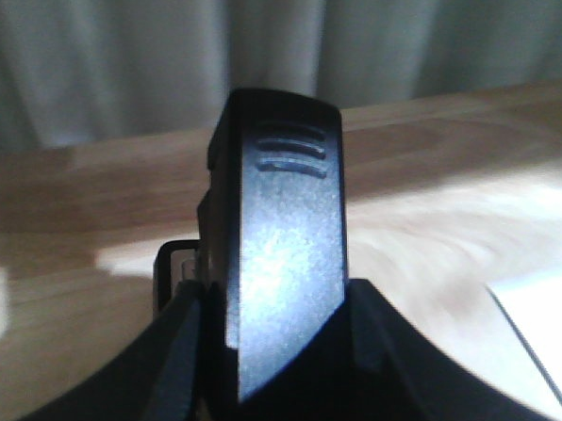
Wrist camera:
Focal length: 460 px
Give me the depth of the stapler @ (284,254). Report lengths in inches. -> 4 in
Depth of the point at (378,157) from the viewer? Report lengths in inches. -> 12 in
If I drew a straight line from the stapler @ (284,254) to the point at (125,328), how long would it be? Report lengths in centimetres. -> 15 cm
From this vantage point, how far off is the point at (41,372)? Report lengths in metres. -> 0.21 m
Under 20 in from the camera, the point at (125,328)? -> yes
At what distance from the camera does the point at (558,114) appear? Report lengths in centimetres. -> 36 cm
